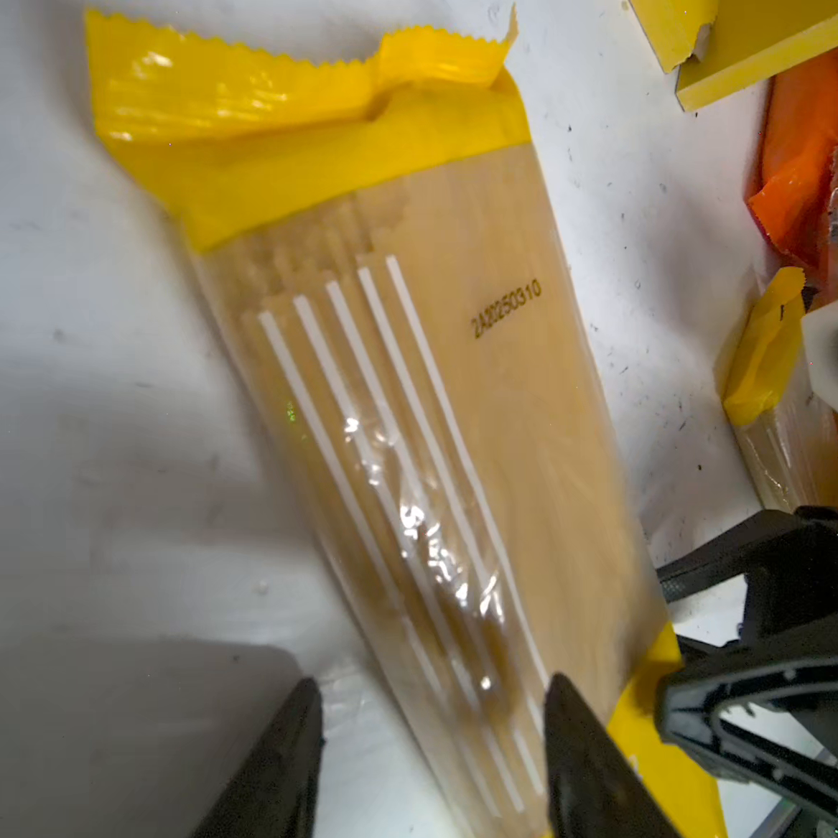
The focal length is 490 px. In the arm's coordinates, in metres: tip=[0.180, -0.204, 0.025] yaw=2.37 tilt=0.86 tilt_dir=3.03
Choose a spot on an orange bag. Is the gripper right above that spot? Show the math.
Orange bag: pixel (809, 123)
Going straight down, the gripper lands at: (410, 690)
Offset right in the image ≈ 0.277 m
Offset up in the image ≈ 0.209 m
Image right, in the arm's axes = (cos(yaw), sin(yaw)) = (cos(2.37), sin(2.37)) = (-0.717, 0.697)
Image up, in the arm's axes = (-sin(yaw), cos(yaw)) = (-0.697, -0.717)
Move = offset right · image right + offset up · image up = 0.277 · (-0.717, 0.697) + 0.209 · (-0.697, -0.717) = (-0.344, 0.043) m
Target = tip + move = (0.180, -0.204) + (-0.344, 0.043) = (-0.164, -0.161) m
Distance to move = √((-0.344)² + 0.043²) = 0.347 m
Lined up (within 0.02 m)? 0.347 ≥ 0.02, so no
